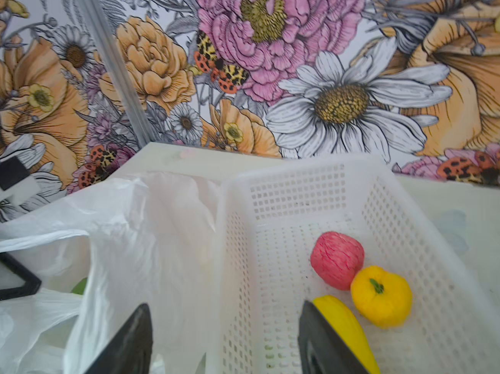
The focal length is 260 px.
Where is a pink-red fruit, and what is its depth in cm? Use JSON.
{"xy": [336, 260], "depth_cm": 34.4}
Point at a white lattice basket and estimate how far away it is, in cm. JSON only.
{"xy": [302, 169], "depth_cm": 45.2}
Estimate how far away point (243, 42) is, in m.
0.56
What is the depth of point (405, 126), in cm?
48.6
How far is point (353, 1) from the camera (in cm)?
42.2
